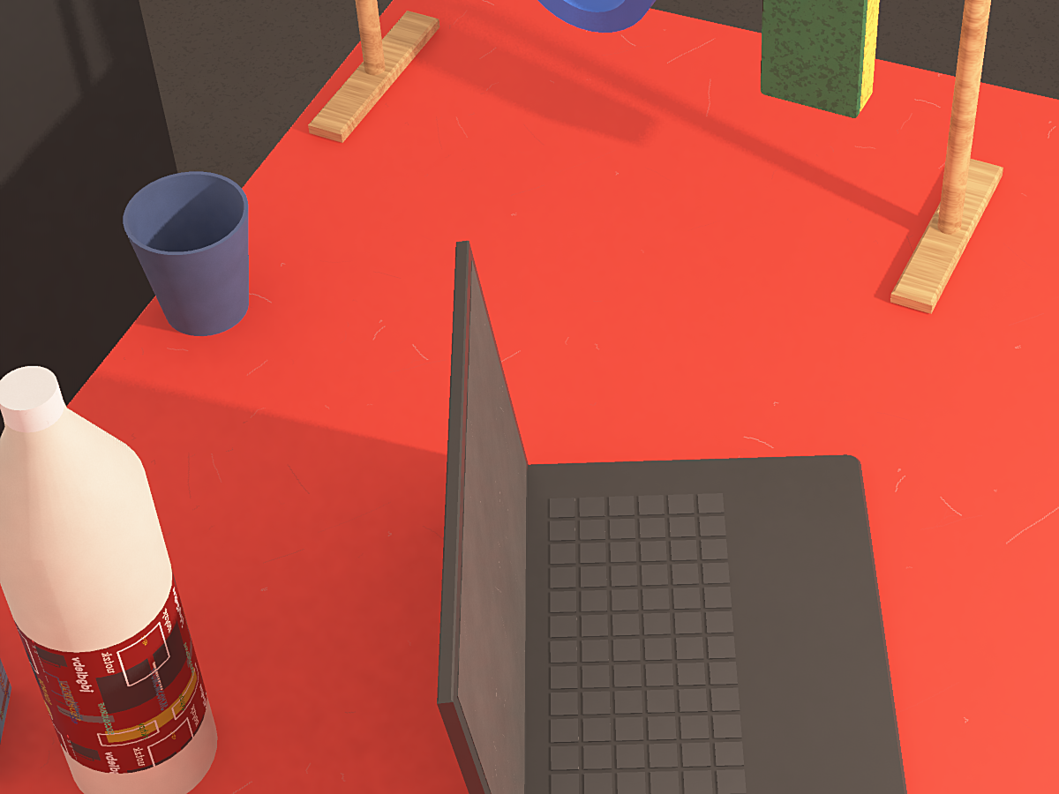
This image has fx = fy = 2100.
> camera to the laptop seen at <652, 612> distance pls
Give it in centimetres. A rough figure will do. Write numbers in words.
one hundred twenty-eight centimetres
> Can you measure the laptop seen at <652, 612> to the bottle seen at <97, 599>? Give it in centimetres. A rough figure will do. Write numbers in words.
thirty-six centimetres
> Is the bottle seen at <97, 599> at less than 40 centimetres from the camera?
no
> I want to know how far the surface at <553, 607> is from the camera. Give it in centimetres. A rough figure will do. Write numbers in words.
one hundred twenty-nine centimetres
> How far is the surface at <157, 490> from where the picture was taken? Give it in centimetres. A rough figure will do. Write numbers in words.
one hundred thirty-nine centimetres
